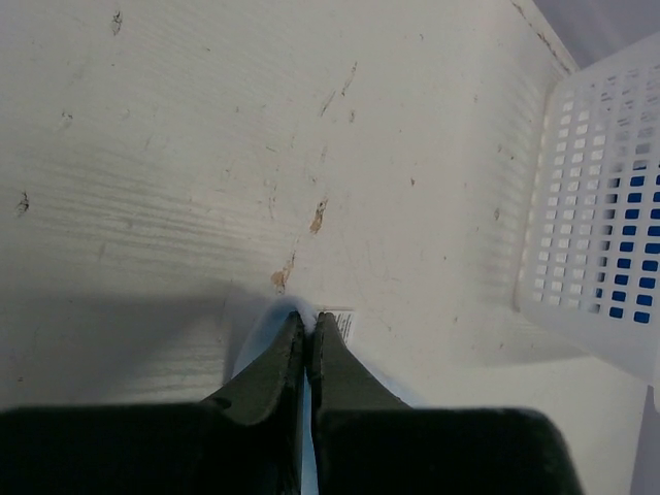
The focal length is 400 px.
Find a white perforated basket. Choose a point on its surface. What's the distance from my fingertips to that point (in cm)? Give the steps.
Where the fingertips would meet: pixel (314, 317), depth ≈ 14.8 cm
White perforated basket: pixel (604, 237), depth ≈ 25.8 cm
Forward = object depth - fingertip depth = 25.8 - 14.8 = 11.0 cm
Right of the fingertips ≈ 18.2 cm
Down from the fingertips ≈ -3.3 cm
Distance = √(forward² + right² + down²) = √(11.0² + 18.2² + (-3.3)²) = 21.5 cm
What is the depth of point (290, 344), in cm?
10.7
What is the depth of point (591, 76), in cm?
28.7
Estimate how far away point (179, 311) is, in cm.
14.6
